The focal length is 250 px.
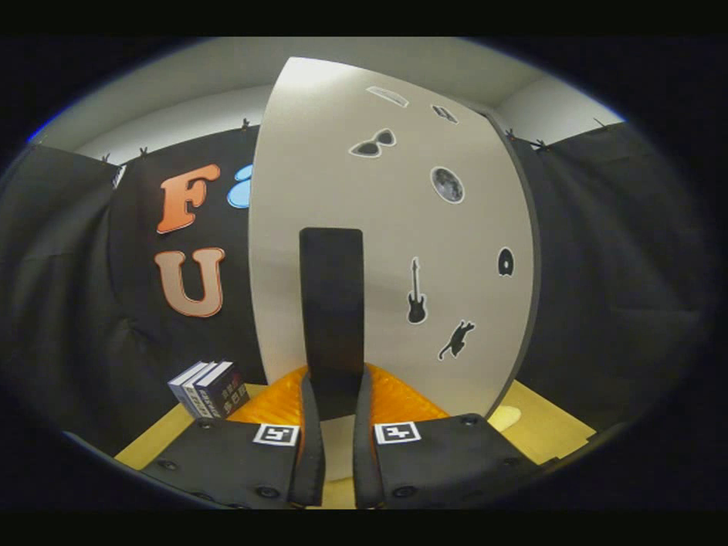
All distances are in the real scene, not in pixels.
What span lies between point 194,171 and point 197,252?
386 mm

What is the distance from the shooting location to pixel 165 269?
0.709 m

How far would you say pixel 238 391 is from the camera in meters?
0.513

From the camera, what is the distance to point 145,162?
28.17 inches

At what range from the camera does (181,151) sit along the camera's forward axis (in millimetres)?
740

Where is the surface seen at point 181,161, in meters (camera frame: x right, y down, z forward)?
(-0.726, -0.543, 0.740)

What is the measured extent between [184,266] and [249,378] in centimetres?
50.5

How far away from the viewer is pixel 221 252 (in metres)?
0.726

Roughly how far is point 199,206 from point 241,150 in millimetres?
289

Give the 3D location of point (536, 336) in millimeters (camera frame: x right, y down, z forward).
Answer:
(721, 284, 838)

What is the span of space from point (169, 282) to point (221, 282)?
23.2 cm

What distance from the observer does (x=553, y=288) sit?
2.735 ft

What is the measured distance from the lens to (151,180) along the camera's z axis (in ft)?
2.378

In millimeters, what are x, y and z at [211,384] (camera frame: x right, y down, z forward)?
(-316, 270, 410)

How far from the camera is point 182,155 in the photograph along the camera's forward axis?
740mm

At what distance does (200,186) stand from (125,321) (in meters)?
0.660

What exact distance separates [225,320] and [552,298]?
1249mm

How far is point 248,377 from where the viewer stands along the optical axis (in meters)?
0.732
